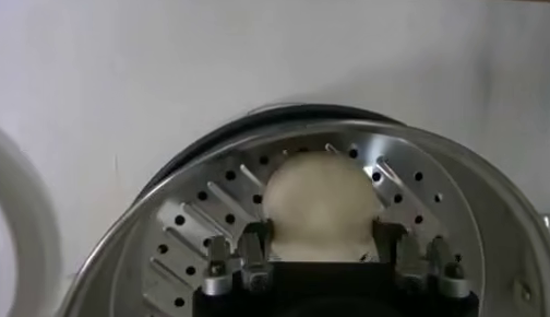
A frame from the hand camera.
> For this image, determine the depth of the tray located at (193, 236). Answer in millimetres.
Around 257 mm.
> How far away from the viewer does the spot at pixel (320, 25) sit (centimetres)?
Close to 38.4 cm.
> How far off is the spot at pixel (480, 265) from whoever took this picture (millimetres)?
Close to 277 mm.
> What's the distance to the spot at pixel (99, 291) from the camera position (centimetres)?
22.0 cm.
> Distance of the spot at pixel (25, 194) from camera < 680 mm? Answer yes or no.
yes
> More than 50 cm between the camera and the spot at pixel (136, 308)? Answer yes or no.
no
